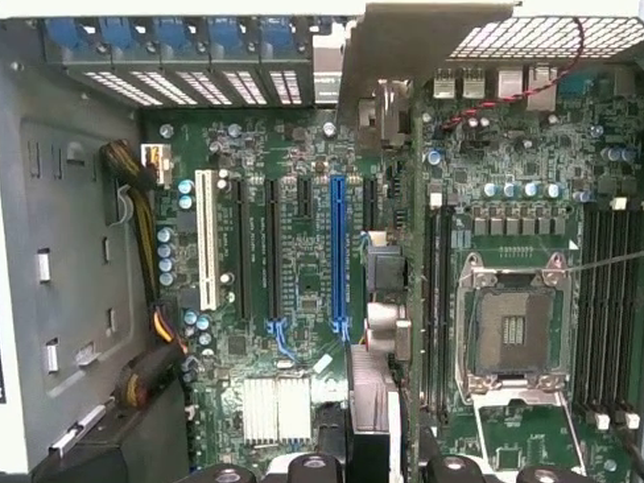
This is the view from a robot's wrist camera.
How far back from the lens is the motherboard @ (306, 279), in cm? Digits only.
33.5

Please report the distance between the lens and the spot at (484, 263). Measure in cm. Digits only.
33.4

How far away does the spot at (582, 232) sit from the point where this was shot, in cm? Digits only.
33.3

